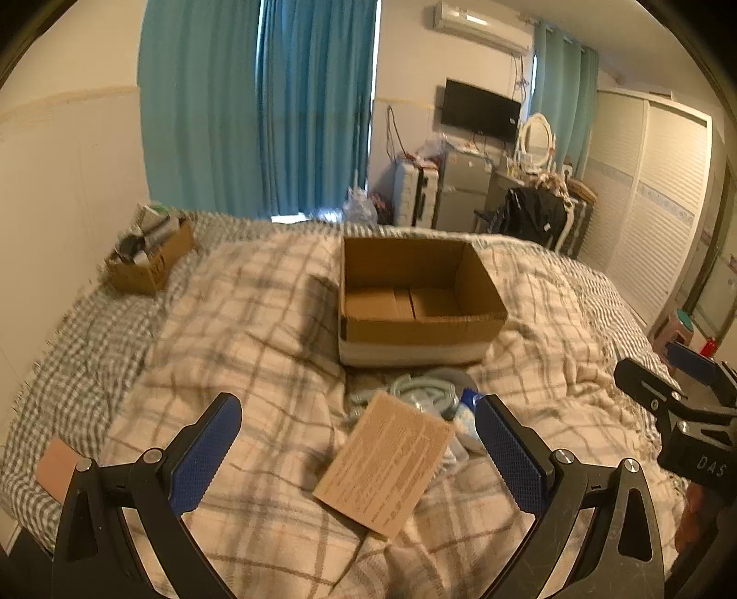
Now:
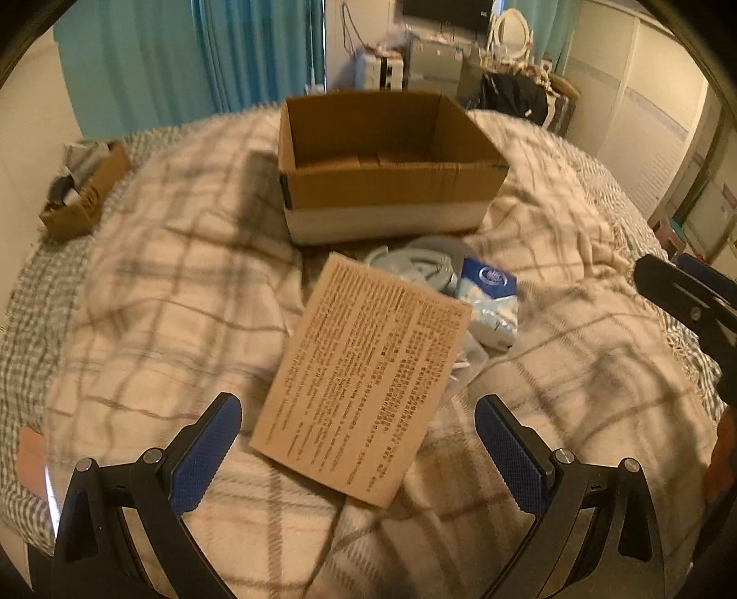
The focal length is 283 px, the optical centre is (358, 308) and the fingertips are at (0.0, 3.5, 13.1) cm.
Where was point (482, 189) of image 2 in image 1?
[486, 333]
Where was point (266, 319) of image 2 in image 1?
[320, 418]
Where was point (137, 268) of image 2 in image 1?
[222, 359]
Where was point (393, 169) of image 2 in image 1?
[421, 322]
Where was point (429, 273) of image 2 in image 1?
[437, 397]
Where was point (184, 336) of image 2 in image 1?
[261, 420]
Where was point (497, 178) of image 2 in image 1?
[497, 325]
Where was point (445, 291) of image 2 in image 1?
[446, 412]
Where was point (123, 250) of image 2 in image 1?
[205, 338]
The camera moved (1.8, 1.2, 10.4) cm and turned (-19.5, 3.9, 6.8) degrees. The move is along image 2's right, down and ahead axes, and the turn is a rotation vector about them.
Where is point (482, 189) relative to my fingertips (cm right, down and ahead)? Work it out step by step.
In image 1: (486, 333)
Lens distortion: too large to triangulate
Depth ≈ 22.3 cm
Right of the camera ≈ 11.3 cm
Down from the camera ≈ -10.8 cm
From the fingertips = (right, down, depth) − fingertips = (11.3, -10.8, 22.3) − (0.0, 3.5, 13.1) = (11.3, -14.3, 9.2) cm
If I closed now, would that point be between the fingertips? no
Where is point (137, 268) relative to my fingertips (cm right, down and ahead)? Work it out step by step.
In image 1: (222, 359)
Lens distortion: too large to triangulate
Depth ≈ 19.4 cm
Right of the camera ≈ -19.9 cm
Down from the camera ≈ -3.6 cm
From the fingertips = (right, down, depth) − fingertips = (-19.9, -3.6, 19.4) − (0.0, 3.5, 13.1) = (-19.9, -7.1, 6.3) cm
If I closed now, would that point be between the fingertips? no
